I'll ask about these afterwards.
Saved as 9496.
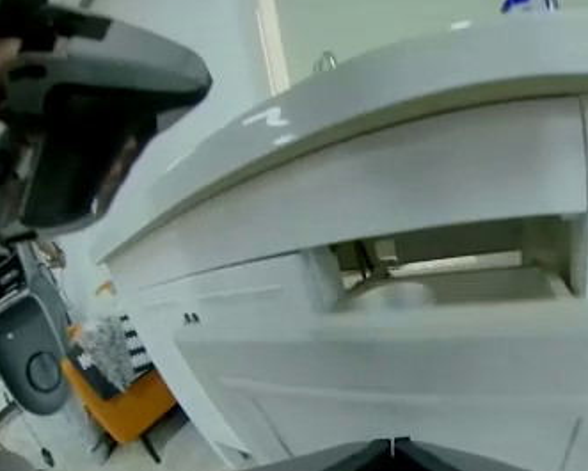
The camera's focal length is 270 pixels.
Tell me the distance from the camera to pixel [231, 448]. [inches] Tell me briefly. Maybe 27.3 inches.
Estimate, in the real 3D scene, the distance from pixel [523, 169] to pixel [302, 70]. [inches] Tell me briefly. About 38.4 inches, straight-line.
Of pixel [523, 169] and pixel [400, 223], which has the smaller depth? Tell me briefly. Pixel [523, 169], by the look of it.
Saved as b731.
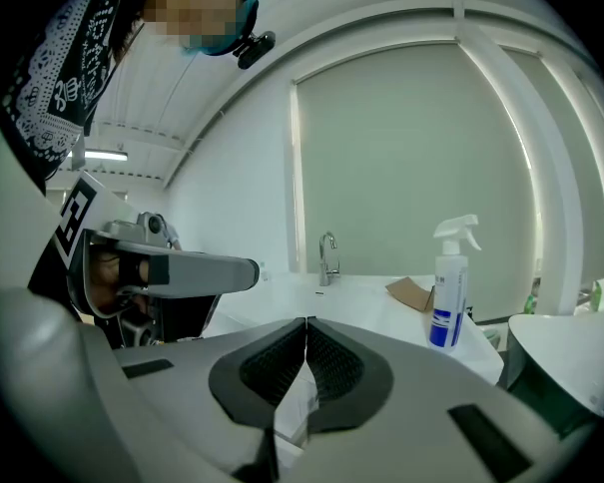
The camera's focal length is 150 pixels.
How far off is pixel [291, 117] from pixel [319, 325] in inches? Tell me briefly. Roughly 56.3 inches in a straight line.
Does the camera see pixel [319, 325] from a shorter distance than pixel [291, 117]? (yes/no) Yes.
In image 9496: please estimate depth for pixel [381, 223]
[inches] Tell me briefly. 9.6 inches.
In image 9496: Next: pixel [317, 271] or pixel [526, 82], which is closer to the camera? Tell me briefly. Closer: pixel [526, 82]
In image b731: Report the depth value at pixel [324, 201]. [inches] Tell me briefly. Estimated at 36.7 inches.
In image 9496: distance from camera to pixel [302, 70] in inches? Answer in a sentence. Its depth is about 37.6 inches.
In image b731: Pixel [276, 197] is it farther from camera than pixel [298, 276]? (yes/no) Yes.
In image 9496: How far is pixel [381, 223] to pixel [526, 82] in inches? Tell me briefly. About 6.5 inches.
